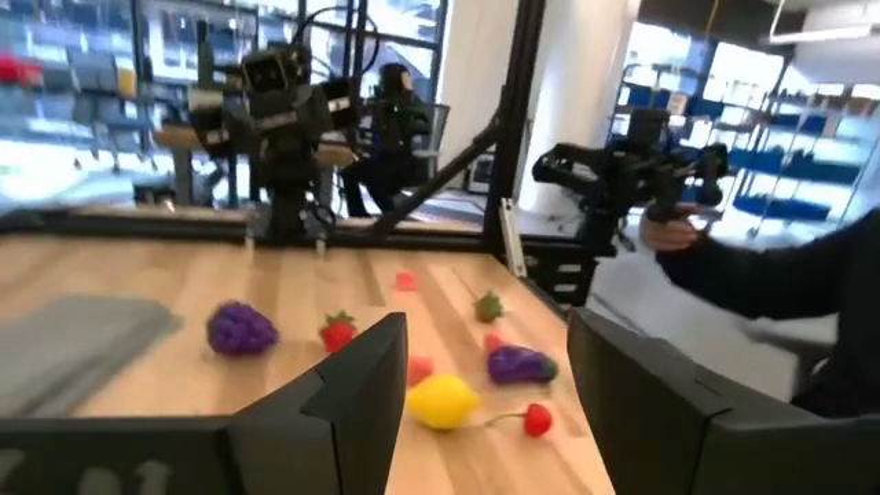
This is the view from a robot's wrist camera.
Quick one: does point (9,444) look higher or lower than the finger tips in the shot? Lower
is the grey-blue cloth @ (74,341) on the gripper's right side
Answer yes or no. No
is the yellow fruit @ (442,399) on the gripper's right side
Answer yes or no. No
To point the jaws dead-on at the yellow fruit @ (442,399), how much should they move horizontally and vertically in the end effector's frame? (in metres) Left by 0.013 metres and down by 0.179 metres
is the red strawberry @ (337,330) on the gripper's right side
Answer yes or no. No
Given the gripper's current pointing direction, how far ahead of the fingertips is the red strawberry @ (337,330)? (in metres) 0.297 metres
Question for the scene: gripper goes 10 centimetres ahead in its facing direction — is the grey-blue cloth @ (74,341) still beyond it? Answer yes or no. Yes
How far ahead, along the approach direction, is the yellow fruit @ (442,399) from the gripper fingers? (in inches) 7.9 inches
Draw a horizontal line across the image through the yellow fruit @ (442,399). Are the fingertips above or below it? Above
